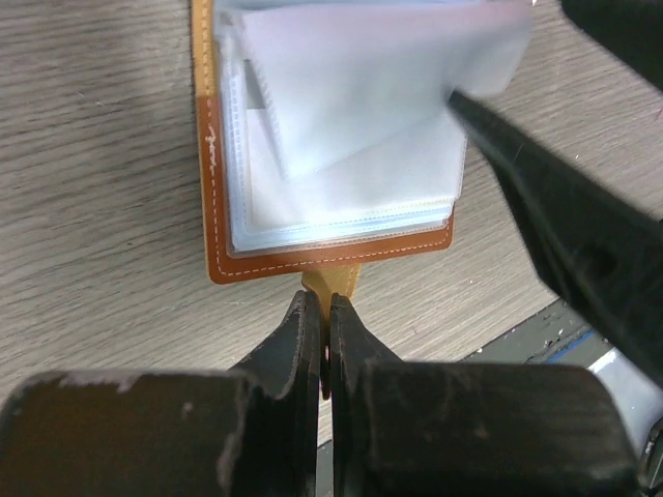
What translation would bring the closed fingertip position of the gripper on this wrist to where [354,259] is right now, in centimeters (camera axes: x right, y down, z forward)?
(1.2, -1.5, 0.9)

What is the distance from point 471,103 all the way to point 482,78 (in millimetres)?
22

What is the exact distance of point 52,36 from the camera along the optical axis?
0.096 metres

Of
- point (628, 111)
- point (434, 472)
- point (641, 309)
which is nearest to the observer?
point (434, 472)

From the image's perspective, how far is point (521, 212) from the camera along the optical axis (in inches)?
5.72

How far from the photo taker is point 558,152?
21.6 cm

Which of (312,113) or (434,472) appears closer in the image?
(434,472)

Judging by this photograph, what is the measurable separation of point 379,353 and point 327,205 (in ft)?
0.222

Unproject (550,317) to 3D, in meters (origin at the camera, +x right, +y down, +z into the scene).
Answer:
(0.158, 0.048, 0.292)

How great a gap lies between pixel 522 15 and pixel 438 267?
0.112 metres

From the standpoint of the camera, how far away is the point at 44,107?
10.0 centimetres

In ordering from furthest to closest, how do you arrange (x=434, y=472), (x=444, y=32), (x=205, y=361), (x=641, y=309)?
(x=205, y=361), (x=444, y=32), (x=641, y=309), (x=434, y=472)

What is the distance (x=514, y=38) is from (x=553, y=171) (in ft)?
0.223

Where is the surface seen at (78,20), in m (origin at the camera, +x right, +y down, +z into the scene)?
(-0.061, -0.056, 0.097)

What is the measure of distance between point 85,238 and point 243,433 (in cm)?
10.6

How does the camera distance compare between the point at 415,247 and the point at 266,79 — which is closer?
the point at 266,79

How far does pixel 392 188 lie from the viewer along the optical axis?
14.9cm

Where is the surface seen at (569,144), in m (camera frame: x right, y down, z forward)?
(0.128, -0.058, 0.218)

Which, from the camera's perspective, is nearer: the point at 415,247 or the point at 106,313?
the point at 106,313

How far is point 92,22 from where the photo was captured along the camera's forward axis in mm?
99

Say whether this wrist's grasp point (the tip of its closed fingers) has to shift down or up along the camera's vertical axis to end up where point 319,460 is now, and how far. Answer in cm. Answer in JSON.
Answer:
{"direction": "down", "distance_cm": 9.4}

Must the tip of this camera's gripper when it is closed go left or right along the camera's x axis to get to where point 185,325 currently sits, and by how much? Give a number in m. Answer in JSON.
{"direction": "left", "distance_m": 0.049}

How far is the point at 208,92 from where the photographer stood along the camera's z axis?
114 millimetres

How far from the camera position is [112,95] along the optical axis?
0.350 feet

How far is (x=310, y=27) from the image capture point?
11.0 cm

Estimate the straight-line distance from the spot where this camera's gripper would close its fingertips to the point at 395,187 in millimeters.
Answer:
49

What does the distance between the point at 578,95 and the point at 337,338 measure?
19.3cm
